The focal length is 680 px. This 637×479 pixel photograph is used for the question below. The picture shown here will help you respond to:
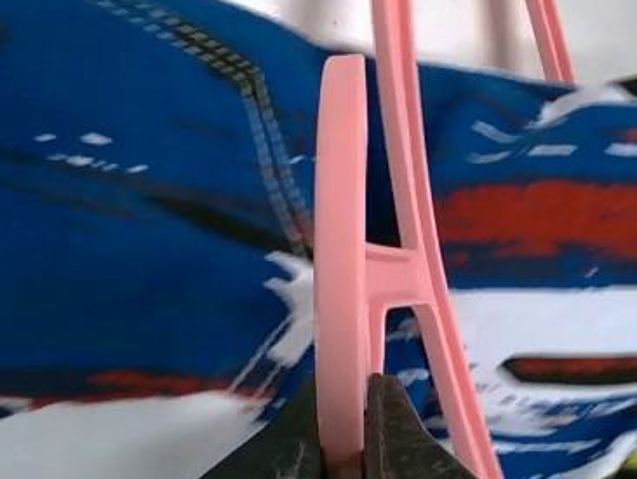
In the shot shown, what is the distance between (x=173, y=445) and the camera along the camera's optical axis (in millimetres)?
216

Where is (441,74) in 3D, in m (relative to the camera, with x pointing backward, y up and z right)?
(-0.252, 0.060, 0.045)

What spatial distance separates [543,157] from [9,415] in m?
0.186

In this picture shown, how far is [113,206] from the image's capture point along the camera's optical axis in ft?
0.661

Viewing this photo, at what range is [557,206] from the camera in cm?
22.6

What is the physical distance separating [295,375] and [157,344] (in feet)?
0.152

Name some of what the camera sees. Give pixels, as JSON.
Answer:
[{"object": "hanger", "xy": [341, 234]}]

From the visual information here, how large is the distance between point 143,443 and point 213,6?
140mm

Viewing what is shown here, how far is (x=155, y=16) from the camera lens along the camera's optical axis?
21.7 cm

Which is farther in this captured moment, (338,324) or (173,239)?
(173,239)

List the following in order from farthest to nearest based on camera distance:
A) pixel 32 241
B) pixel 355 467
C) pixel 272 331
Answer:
pixel 272 331, pixel 32 241, pixel 355 467

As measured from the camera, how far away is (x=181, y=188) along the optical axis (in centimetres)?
20.9

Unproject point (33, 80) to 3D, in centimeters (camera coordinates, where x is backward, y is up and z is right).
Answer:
(-19.7, 4.2, -7.7)

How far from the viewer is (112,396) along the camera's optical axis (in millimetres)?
208

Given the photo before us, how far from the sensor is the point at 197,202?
0.211 metres

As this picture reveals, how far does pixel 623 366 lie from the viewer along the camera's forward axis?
0.224 meters
